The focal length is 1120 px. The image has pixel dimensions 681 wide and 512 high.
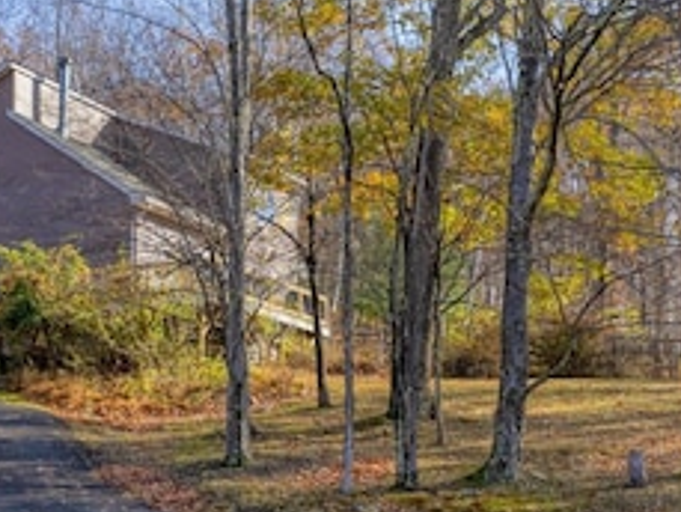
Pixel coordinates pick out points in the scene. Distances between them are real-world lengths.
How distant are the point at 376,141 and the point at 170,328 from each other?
33.2ft

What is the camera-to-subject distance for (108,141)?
3323cm

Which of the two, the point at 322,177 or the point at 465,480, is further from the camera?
the point at 322,177

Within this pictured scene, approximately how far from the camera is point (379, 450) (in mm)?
16635

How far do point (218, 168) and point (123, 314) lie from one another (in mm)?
4901

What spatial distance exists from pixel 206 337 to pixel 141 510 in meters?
12.3

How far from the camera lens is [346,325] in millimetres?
14431

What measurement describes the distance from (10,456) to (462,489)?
7277 millimetres

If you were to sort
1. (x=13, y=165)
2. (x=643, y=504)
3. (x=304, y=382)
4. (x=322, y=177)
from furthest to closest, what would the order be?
(x=13, y=165) → (x=304, y=382) → (x=322, y=177) → (x=643, y=504)

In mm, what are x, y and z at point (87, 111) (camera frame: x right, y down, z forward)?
(-7582, -4310, 33412)

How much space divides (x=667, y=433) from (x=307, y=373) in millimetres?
11161

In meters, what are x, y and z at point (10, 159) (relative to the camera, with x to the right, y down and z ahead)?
(-9.14, -2.69, 30.57)

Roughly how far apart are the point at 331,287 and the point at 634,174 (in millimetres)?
17118

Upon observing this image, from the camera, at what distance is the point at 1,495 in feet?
44.7

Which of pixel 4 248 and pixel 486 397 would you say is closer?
pixel 486 397

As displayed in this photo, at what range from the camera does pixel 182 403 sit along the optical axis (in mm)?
23338

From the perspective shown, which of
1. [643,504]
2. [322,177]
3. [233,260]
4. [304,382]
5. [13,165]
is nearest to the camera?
[643,504]

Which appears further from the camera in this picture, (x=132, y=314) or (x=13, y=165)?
(x=13, y=165)

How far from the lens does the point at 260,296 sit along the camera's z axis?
25.4 meters

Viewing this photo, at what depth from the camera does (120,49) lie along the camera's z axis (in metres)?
27.2

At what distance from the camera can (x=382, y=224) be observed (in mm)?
23513

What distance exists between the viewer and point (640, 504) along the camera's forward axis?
12.7 meters

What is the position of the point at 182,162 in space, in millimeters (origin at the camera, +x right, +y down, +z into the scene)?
(-3380, -1984, 23940)
